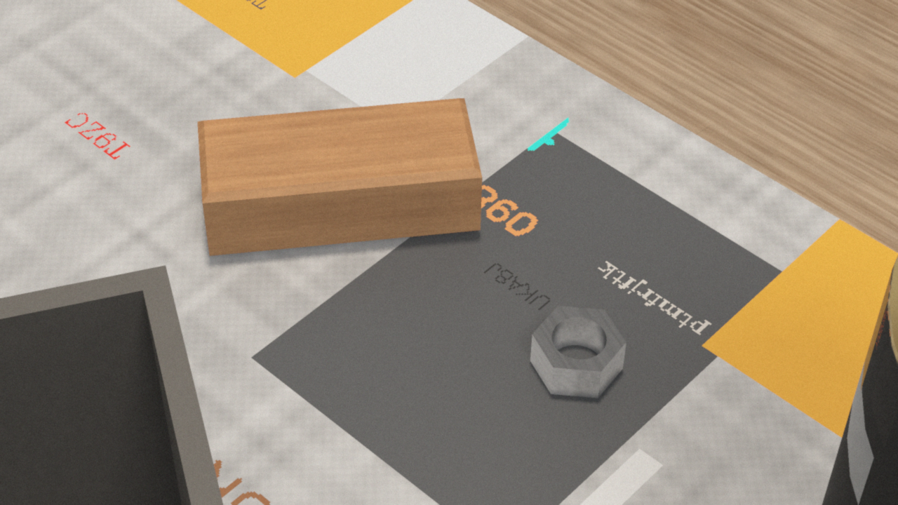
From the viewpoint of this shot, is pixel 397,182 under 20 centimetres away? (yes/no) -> no
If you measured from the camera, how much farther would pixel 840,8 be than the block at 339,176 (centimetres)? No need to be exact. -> 156
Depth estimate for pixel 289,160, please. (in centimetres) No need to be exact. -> 35
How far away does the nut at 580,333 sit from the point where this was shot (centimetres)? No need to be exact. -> 34
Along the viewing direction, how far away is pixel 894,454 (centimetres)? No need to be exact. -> 21
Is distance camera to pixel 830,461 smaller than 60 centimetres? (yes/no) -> yes
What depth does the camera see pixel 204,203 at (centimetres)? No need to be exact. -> 34
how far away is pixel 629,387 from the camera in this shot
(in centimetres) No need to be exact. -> 34
